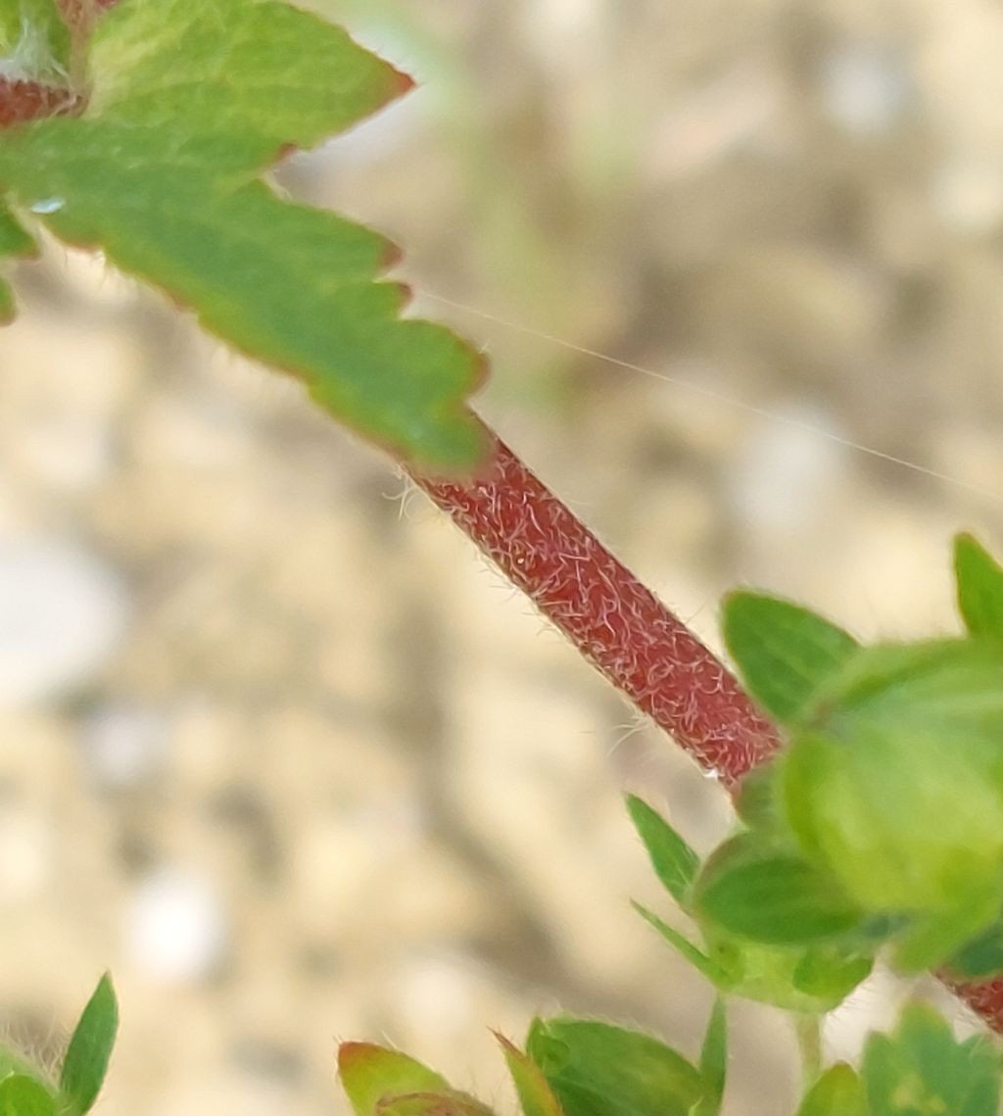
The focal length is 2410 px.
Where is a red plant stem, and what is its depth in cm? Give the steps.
Pixel: (607, 615)
Edges: (416, 478), (757, 762)
Apparent span = √((757 − 416)² + (762 − 478)²) = 444 px
Real span ≈ 1.2 cm
Depth = focal length × real span / apparent span = 2410 × 1.2 / 444 = 6.5 cm
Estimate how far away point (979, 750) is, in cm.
5.7
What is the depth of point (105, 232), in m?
0.058
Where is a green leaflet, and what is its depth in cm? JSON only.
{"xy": [771, 896], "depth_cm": 6.3}
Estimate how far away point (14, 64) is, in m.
0.062
